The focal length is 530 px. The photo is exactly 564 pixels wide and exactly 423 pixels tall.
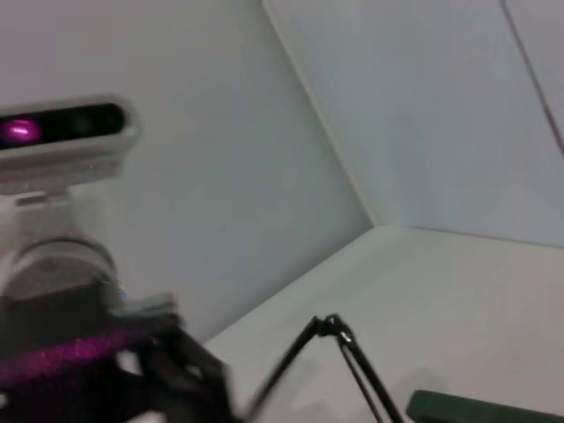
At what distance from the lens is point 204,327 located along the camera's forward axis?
0.747m

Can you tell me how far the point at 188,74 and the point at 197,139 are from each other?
3.38 inches

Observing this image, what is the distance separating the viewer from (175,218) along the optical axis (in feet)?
2.358

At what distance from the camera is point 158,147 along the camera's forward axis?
0.700 metres

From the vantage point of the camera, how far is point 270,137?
2.505 feet

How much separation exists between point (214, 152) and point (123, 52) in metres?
0.169

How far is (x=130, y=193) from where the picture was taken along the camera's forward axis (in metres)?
0.692

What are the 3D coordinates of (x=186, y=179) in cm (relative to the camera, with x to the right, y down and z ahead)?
(-13.7, -4.5, 71.9)

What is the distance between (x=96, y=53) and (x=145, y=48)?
6.0 centimetres

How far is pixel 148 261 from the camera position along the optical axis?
71.1 centimetres

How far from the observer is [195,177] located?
0.723m

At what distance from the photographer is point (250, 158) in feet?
2.474

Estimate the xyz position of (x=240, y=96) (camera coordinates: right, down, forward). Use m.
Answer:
(-0.066, -0.161, 0.739)

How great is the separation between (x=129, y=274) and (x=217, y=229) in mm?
130

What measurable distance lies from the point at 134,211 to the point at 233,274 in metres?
0.164

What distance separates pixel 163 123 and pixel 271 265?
253 mm

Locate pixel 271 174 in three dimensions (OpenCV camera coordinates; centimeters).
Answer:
(-2.3, -5.6, 77.0)

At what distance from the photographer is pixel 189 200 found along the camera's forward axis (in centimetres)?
72.3
